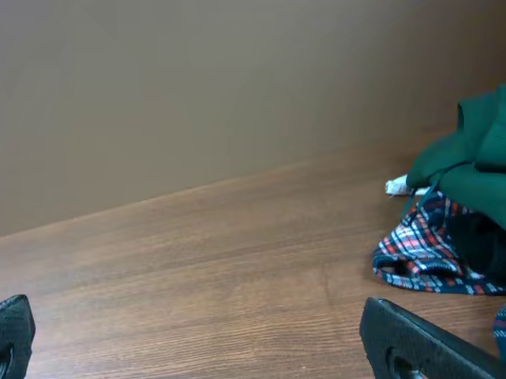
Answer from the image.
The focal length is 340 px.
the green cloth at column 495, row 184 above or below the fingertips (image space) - above
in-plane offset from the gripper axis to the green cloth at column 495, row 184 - right 227 mm and down 37 mm
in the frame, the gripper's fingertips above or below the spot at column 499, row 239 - below
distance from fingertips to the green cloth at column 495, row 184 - 288 mm
